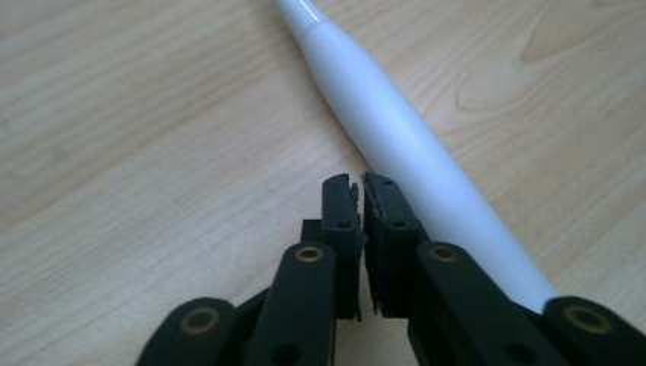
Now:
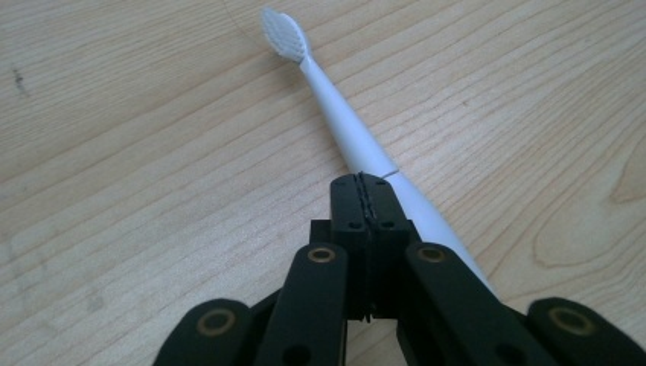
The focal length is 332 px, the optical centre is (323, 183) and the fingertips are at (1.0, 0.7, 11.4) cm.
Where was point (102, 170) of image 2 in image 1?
[59, 45]
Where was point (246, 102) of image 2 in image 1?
out of view
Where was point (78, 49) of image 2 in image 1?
out of view
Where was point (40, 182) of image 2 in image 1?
out of view
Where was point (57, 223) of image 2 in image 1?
[17, 91]
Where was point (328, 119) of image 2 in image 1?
out of view
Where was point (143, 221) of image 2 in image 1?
[103, 87]
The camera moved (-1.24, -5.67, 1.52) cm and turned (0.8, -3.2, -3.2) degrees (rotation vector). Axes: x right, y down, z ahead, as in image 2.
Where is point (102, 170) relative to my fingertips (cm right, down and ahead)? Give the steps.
Match in image 1: (59, 45)
Lens distortion: small
Corrected for the turn = (59, 45) rotated by (-0.8, 3.2, 3.2) degrees = (97, 43)
Disparity in y = 43 - 170 = -127 px
Pixels from centre = 43 - 183 = -140 px
Depth = (focal length * move down - pixels from centre * move ahead) / disparity = (332 * (-5.67) - (-140) * 1.52) / (-127) = (-1882.44 - (-212.8)) / (-127) = -1669.64 / (-127) = 13.1 cm
Right of the camera = (x - centre x) * depth / focal length = (102 - 323) * 13.1 / 332 = -8.7 cm
Down from the camera = (y - centre y) * depth / focal length = (170 - 183) * 13.1 / 332 = -0.5 cm
Offset = (right, down, depth) - fingertips = (-8.7, -0.5, 13.1) - (1.0, 0.7, 11.4) = (-9.7, -1.2, 1.7) cm
Between the fingers? no
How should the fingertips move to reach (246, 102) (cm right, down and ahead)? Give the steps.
Match in image 1: out of view, so can't triangulate
Depth by eye ~ 14.0 cm
Right of the camera = (x - centre x) * depth / focal length = (246 - 323) * 14.0 / 332 = -3.2 cm
Down from the camera = (y - centre y) * depth / focal length = (102 - 183) * 14.0 / 332 = -3.4 cm
Offset = (right, down, depth) - fingertips = (-3.2, -3.4, 14.0) - (1.0, 0.7, 11.4) = (-4.2, -4.1, 2.6) cm
Between the fingers? no
